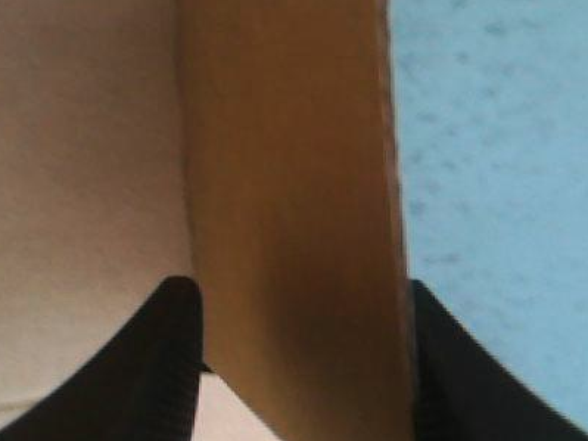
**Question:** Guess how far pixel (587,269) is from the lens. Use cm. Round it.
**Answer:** 21 centimetres.

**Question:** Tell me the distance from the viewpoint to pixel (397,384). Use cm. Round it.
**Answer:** 10 centimetres.

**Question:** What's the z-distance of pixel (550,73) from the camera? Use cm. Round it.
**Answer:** 19 centimetres.

